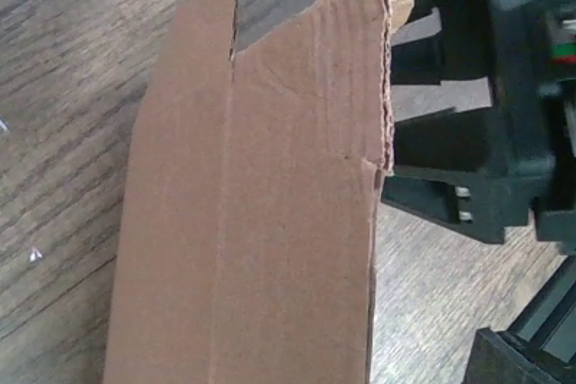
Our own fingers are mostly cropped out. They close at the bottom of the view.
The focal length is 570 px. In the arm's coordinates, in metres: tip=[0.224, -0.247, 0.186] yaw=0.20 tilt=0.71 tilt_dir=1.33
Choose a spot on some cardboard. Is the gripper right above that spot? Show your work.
Cardboard: pixel (262, 147)
Spot straight below the gripper: (99, 309)
Offset right in the picture ≈ 0.021 m
Offset up in the picture ≈ 0.047 m
Picture right, in the arm's axes = (cos(yaw), sin(yaw)) = (cos(0.20), sin(0.20)) = (0.980, 0.199)
Picture up, in the arm's axes = (-sin(yaw), cos(yaw)) = (-0.199, 0.980)
Move = offset right * picture right + offset up * picture up = 0.021 * (0.980, 0.199) + 0.047 * (-0.199, 0.980) = (0.011, 0.050) m
Target = tip + move = (0.224, -0.247) + (0.011, 0.050) = (0.235, -0.197) m
Length of the move = sqrt(0.011^2 + 0.050^2) = 0.051 m
Lined up (within 0.02 m)? 0.051 >= 0.02, so no
